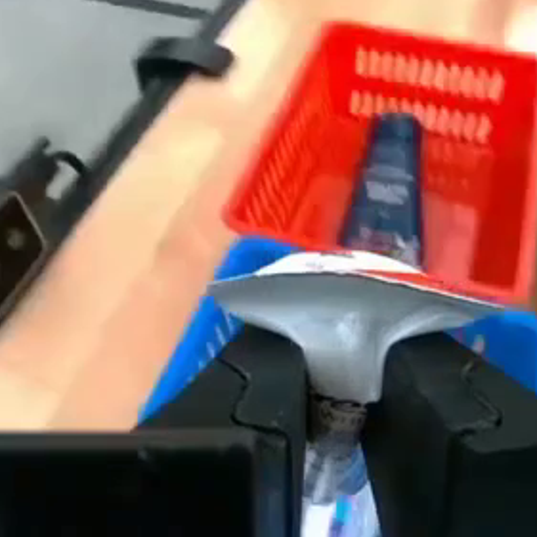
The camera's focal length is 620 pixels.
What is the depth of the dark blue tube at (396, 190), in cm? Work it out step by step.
True size ≈ 3.1 cm
Opposite edges: (354, 190), (421, 190)
Size in pixels = 421 - 354 = 67 px
Depth = focal length × true size / size in pixels = 620 × 3.1 / 67 = 28.7 cm
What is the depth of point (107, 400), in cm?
24.7
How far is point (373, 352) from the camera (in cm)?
7.8
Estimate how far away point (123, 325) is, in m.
0.27
